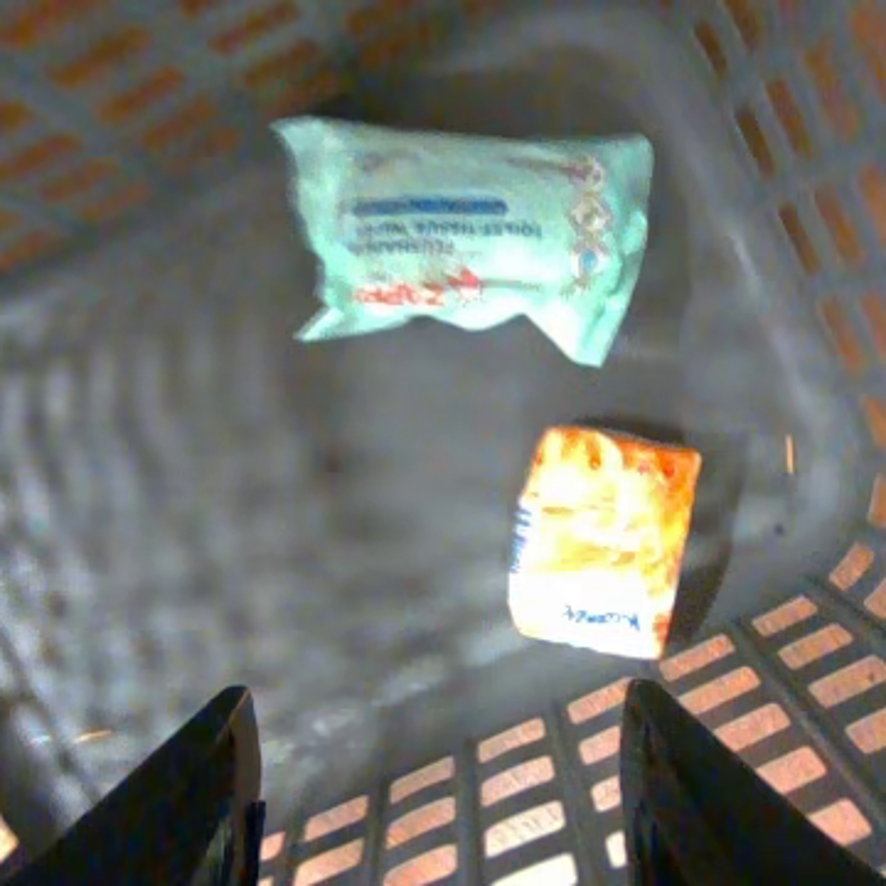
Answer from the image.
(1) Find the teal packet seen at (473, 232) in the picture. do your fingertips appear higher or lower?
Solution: lower
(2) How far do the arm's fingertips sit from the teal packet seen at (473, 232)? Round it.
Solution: 19cm
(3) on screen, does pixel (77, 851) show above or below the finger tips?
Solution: below
